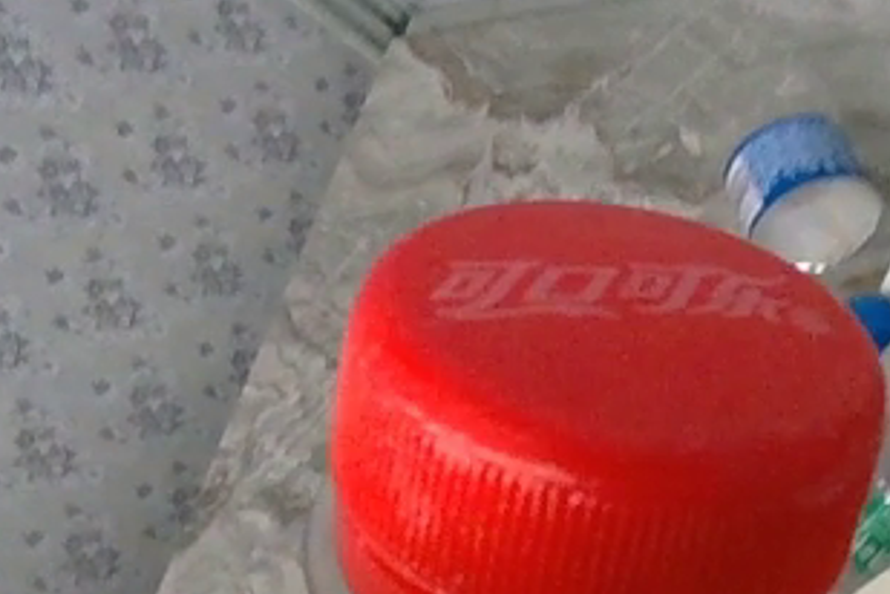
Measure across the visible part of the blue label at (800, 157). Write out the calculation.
Real size: about 5.3 cm
Edges: (730, 191), (844, 137)
Apparent size = sqrt((844 - 730)^2 + (191 - 137)^2) = 126 px
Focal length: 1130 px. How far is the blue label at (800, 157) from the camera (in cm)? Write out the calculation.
Depth = focal length * real size / apparent size = 1130 * 5.3 / 126 = 47.5 cm
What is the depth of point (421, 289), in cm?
6.7
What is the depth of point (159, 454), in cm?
84.7
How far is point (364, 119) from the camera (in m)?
0.856
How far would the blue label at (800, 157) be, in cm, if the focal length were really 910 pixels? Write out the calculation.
Depth = focal length * real size / apparent size = 910 * 5.3 / 126 = 38.3 cm
